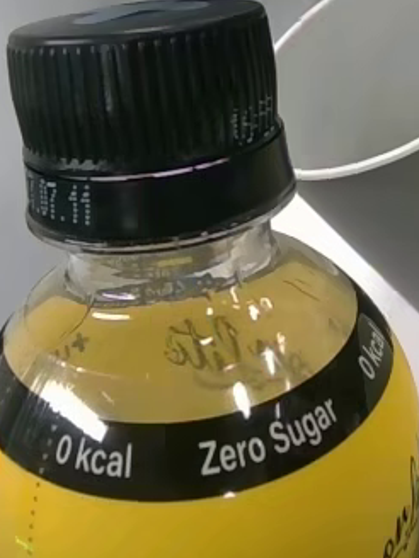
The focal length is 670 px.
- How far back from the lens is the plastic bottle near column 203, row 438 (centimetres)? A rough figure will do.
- Around 9 centimetres
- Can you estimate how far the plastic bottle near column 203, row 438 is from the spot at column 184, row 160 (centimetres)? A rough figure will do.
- Around 3 centimetres
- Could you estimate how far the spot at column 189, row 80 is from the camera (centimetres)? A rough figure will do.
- Around 8 centimetres
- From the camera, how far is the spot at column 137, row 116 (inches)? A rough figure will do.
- Around 3 inches
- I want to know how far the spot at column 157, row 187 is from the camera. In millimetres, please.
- Around 85 millimetres
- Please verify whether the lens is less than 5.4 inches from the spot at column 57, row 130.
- Yes
